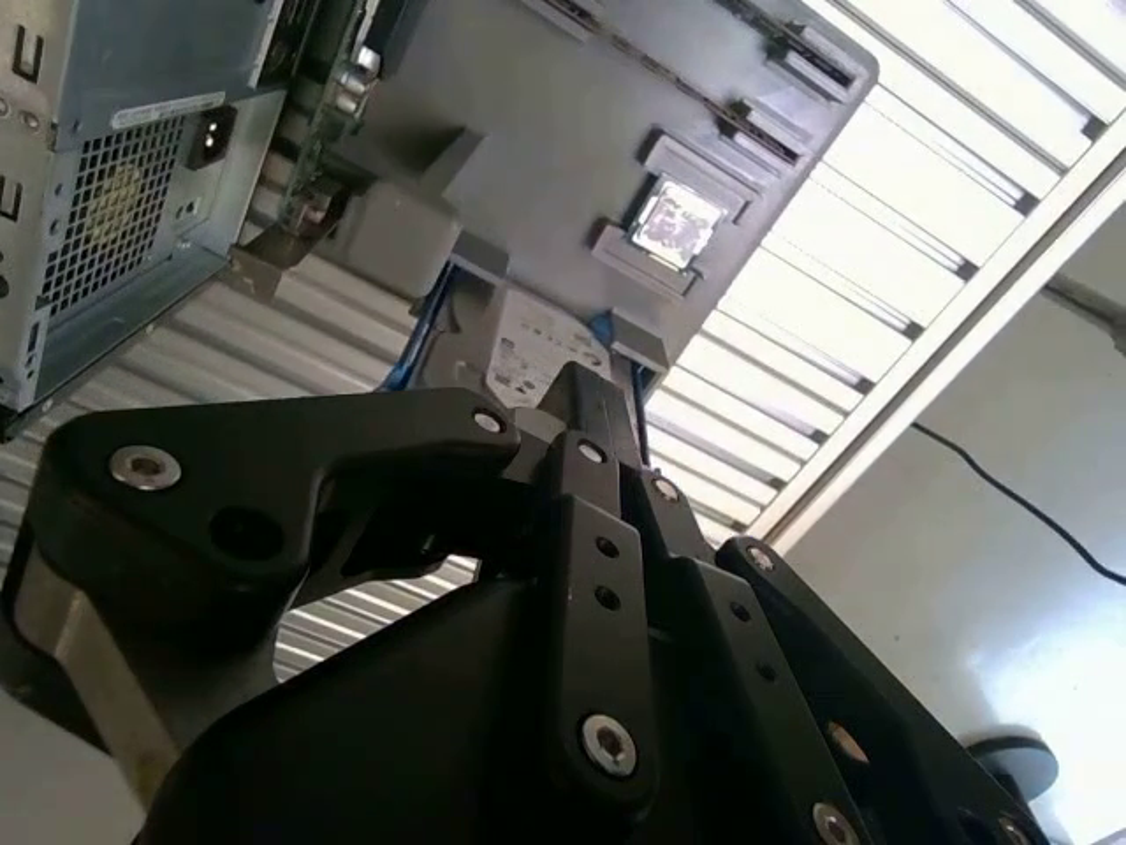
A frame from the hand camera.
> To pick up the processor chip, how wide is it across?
1.4 inches
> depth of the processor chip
13.0 inches
